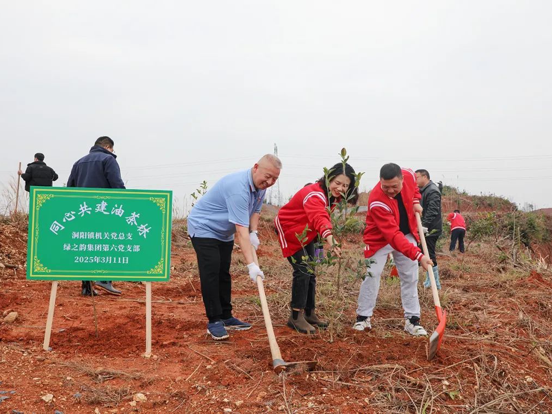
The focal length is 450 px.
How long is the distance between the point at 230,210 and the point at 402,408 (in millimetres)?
1665

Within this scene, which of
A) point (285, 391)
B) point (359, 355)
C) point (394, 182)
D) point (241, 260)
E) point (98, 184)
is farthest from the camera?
point (241, 260)

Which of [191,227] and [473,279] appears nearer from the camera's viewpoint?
[191,227]

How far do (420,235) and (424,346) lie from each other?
1.05 metres

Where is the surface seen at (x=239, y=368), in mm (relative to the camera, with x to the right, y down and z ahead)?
(-233, 1032, 2862)

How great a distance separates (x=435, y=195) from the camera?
5901 millimetres

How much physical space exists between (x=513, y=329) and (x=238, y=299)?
9.13 ft

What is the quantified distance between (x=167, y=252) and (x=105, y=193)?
634 mm

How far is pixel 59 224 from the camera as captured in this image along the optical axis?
3268mm

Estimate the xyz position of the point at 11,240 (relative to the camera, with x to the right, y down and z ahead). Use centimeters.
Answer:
(-407, 52, 689)

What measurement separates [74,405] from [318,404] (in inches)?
52.7

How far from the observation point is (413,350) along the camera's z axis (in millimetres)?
3226

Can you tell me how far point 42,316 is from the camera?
13.4ft

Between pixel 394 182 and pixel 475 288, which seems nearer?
pixel 394 182

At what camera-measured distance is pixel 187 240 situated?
33.7ft

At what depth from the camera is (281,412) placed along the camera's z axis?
94.8 inches

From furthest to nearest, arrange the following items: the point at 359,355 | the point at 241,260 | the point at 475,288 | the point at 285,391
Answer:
the point at 241,260 > the point at 475,288 > the point at 359,355 > the point at 285,391

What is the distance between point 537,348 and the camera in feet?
11.3

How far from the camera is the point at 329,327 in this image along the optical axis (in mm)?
3360

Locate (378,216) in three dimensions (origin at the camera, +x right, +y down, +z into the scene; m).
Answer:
(0.85, 0.08, 3.70)

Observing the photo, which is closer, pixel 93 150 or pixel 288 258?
pixel 288 258

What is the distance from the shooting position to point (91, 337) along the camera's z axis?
3.51 meters

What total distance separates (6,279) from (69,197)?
9.81 feet
